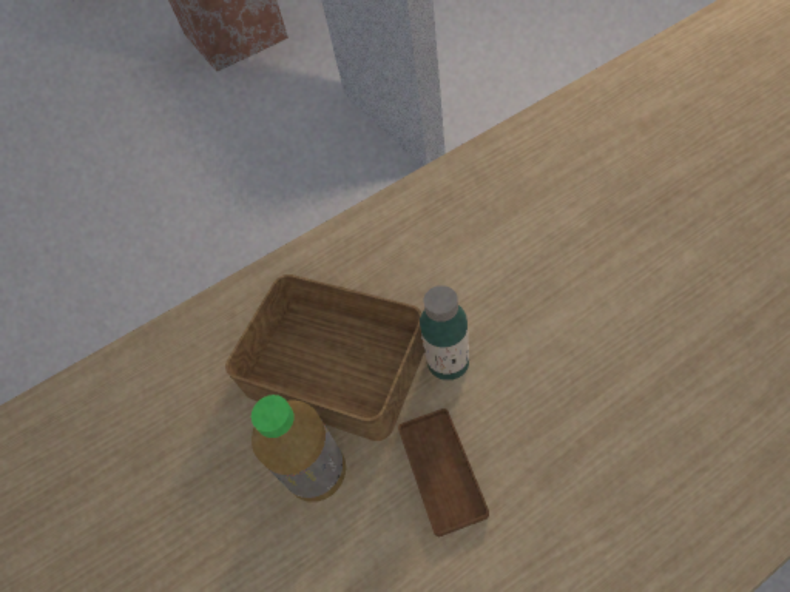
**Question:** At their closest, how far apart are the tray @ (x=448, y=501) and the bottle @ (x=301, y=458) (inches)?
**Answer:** 2

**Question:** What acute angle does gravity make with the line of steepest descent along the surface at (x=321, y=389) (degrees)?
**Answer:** 90

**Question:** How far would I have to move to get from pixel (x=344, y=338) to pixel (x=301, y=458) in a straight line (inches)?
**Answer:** 8

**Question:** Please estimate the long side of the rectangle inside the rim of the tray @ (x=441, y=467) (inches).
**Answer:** 4

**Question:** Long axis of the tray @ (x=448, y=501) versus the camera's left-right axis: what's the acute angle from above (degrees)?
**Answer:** 72

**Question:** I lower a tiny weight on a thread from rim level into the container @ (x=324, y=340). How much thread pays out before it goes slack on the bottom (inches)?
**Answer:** 2

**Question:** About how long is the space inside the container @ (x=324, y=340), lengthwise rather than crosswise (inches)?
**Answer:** 7

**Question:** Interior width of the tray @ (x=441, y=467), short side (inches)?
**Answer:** 2

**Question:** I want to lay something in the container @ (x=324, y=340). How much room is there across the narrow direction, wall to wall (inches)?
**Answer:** 5

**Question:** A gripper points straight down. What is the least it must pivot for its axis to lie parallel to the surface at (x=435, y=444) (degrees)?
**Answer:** 90

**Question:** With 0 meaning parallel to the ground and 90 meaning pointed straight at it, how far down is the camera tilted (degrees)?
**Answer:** 55

